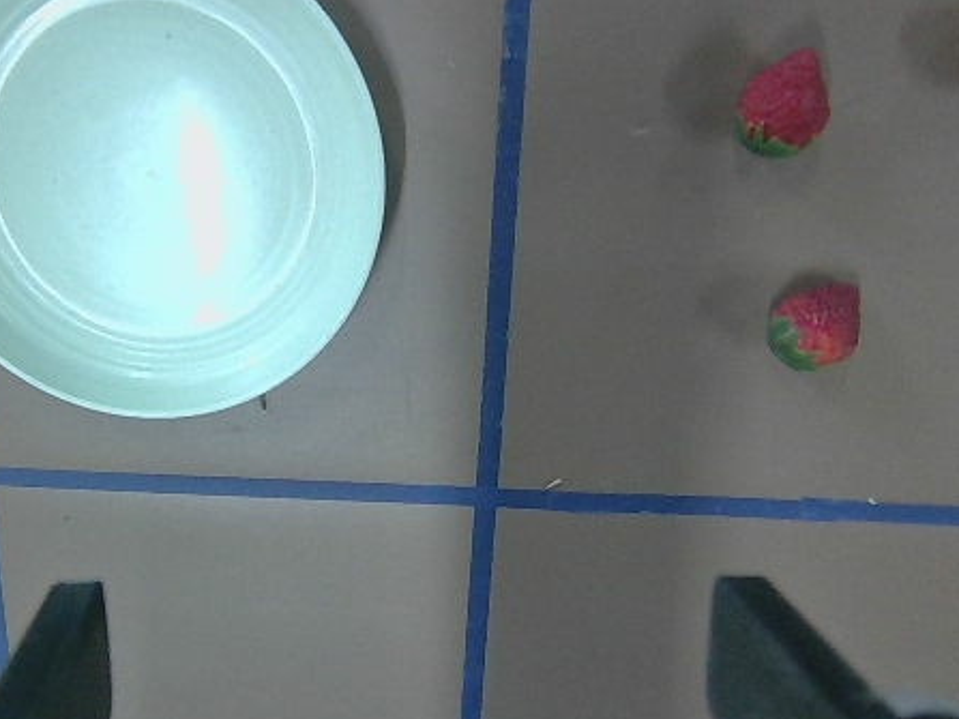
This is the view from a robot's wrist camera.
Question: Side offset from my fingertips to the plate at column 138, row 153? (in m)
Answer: left by 0.097m

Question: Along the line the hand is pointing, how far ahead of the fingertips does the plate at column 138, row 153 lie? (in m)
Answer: ~0.263m

